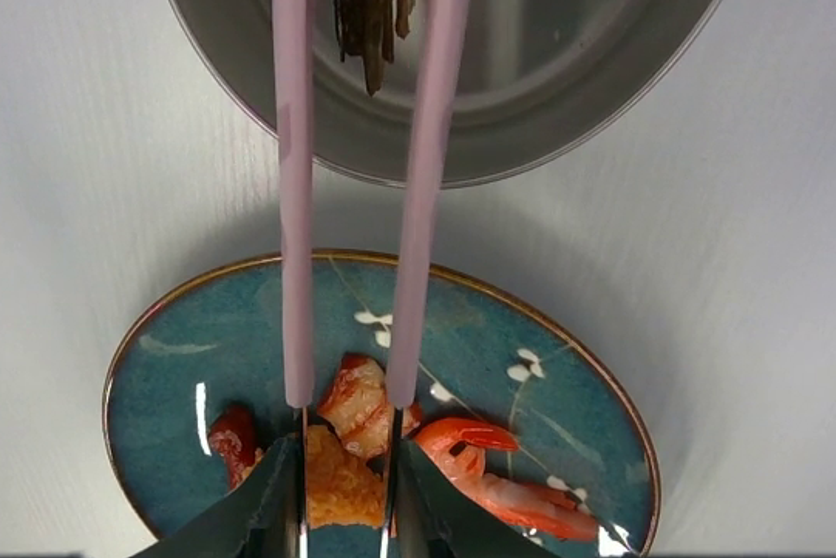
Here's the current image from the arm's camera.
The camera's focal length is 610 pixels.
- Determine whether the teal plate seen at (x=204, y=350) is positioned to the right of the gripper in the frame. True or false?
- false
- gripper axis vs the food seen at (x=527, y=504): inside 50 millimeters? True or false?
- false
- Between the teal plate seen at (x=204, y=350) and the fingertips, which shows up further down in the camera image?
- the fingertips
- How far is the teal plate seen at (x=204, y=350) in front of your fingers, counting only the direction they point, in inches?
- roughly 2.7 inches
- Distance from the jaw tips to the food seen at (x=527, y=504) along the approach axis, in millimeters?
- roughly 27 millimeters
